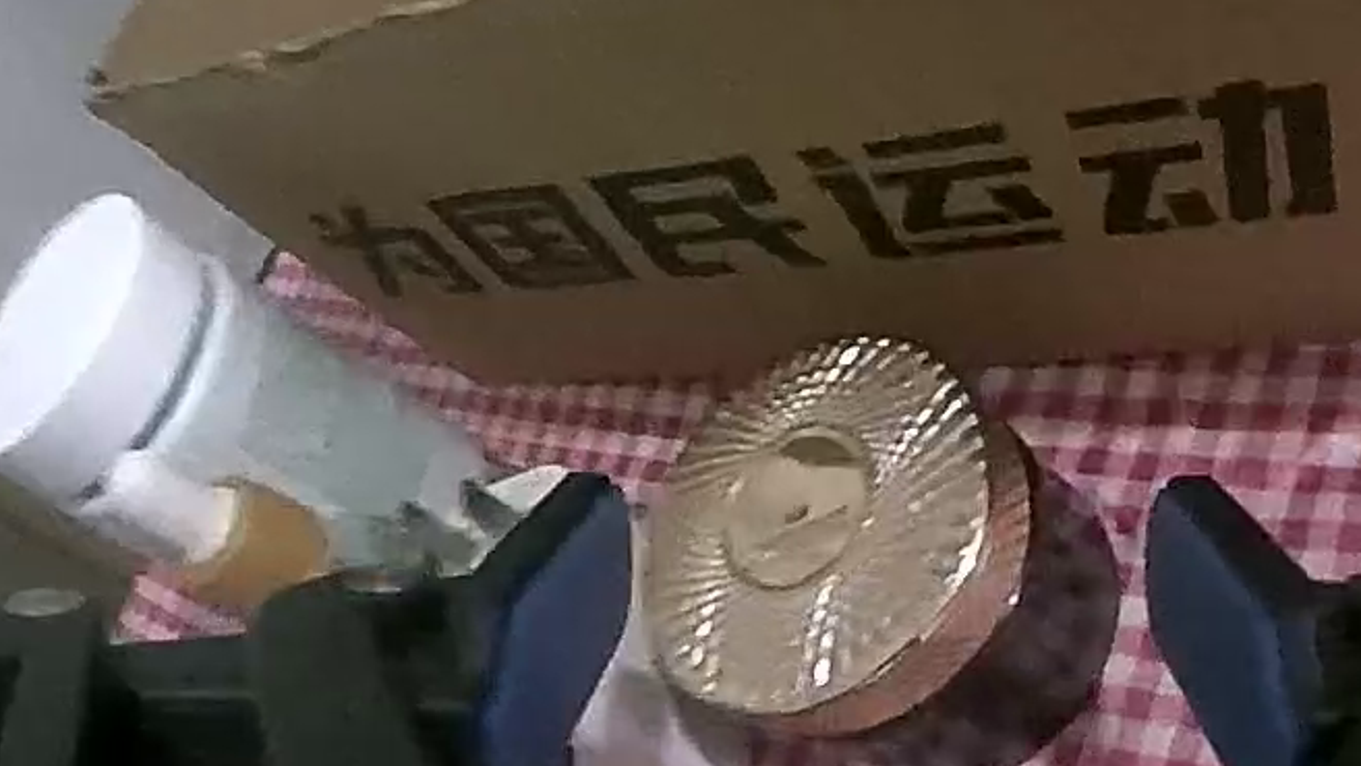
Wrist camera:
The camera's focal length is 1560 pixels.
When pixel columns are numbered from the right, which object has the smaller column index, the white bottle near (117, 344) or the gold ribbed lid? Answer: The gold ribbed lid.
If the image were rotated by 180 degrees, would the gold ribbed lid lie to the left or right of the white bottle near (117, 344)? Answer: Left.
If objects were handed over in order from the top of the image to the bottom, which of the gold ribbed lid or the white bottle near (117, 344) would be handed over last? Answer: The gold ribbed lid.
